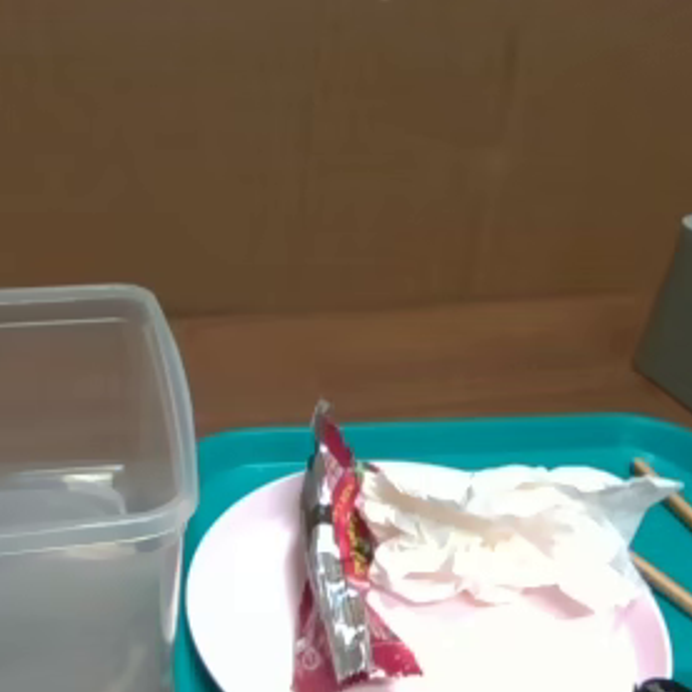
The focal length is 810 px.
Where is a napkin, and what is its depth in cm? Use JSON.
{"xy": [493, 533], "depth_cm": 34.7}
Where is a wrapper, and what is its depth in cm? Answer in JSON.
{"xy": [353, 650], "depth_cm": 28.6}
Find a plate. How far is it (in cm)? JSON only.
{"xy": [538, 668], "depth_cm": 31.6}
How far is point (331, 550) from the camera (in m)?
0.316
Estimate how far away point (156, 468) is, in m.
0.314
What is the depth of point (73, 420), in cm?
41.1
